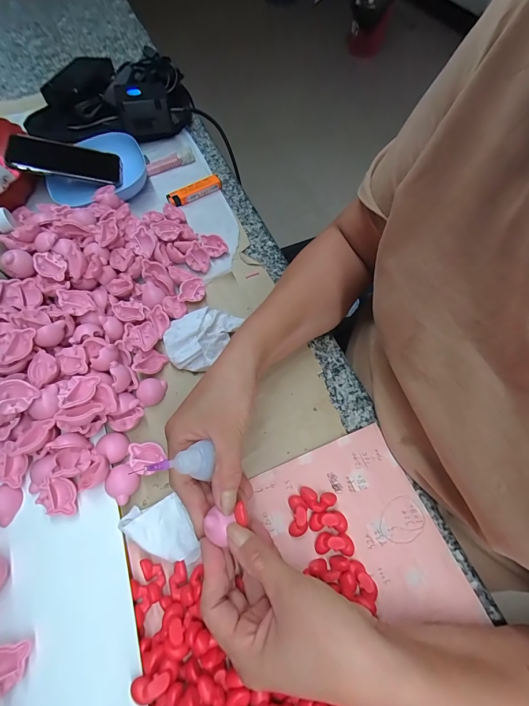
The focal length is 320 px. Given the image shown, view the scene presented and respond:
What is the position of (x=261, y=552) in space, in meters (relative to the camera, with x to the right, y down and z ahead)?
(-0.002, 0.134, 0.216)

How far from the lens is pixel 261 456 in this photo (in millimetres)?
306

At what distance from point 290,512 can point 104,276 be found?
0.326 meters

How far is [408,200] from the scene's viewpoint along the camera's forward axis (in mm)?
223

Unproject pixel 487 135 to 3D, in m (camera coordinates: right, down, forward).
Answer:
(0.127, -0.124, 0.182)

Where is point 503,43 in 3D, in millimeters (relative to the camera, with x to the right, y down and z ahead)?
(123, -159, 165)

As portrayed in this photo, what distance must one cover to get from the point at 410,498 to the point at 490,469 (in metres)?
0.100

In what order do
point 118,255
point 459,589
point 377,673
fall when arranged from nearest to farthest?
point 377,673, point 459,589, point 118,255

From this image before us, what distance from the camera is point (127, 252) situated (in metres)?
0.385

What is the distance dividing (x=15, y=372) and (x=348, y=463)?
0.322 m

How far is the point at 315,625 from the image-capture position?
0.605 feet

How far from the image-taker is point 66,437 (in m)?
0.282

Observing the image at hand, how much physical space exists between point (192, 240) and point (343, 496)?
34.1cm

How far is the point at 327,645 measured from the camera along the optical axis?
0.179 metres

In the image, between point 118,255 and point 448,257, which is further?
point 118,255

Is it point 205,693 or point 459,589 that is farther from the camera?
point 459,589

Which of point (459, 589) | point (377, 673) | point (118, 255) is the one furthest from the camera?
point (118, 255)

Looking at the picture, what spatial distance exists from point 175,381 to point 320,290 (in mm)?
179

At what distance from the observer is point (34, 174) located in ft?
1.427

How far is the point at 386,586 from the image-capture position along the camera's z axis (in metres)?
0.260

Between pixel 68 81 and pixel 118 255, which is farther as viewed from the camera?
pixel 68 81

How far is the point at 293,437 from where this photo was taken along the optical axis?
1.035ft

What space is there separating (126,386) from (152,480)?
0.305 ft
